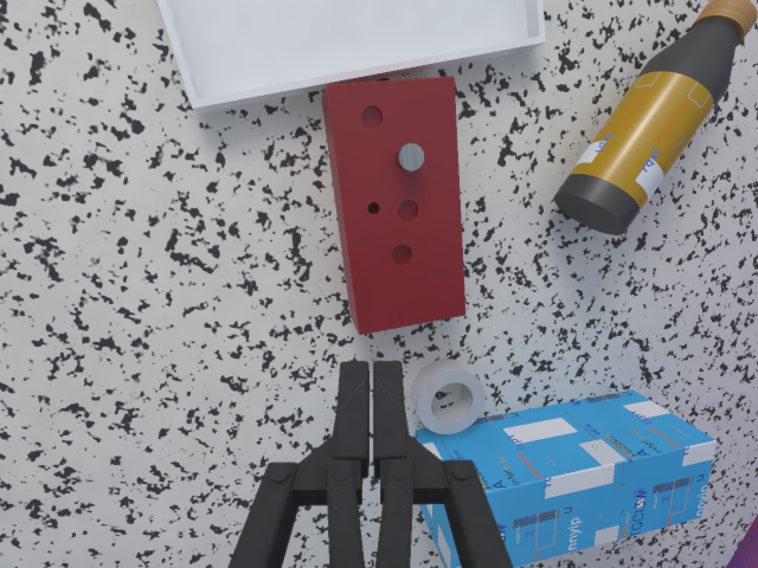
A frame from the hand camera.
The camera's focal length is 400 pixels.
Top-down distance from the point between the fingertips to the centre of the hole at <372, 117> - 9.6 cm
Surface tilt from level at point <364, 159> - 0 degrees
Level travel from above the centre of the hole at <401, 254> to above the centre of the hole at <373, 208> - 3.2 cm
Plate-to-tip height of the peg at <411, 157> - 0.9 cm
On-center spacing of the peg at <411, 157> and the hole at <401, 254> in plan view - 5.4 cm
